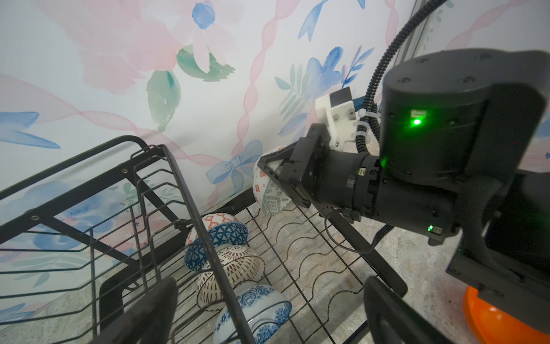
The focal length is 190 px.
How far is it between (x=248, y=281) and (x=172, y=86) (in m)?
0.296

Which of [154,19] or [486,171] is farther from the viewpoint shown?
[154,19]

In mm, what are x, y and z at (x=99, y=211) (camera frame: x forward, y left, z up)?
(348, 310, -58)

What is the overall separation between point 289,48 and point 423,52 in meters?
0.383

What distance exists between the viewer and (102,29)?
8.70 inches

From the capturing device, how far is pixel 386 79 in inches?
4.70

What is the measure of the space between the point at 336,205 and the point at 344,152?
52mm

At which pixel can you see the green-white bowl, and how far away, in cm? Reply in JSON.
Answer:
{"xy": [269, 198], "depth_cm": 28.3}

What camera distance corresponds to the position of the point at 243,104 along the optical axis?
1.217ft

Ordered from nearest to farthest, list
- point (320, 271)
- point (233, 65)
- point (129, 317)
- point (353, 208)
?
1. point (129, 317)
2. point (353, 208)
3. point (233, 65)
4. point (320, 271)

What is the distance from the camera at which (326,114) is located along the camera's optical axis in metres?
0.236

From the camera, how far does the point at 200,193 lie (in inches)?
17.69

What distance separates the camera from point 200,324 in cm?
33.4

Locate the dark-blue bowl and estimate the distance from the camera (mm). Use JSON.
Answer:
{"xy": [220, 235], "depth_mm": 310}

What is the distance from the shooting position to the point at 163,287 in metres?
0.083

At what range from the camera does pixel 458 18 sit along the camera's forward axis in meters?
0.406

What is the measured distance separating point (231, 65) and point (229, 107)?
0.068 metres

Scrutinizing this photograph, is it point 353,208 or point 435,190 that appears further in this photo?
point 353,208

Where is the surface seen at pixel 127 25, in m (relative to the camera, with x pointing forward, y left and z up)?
(0.230, 0.171, 0.169)
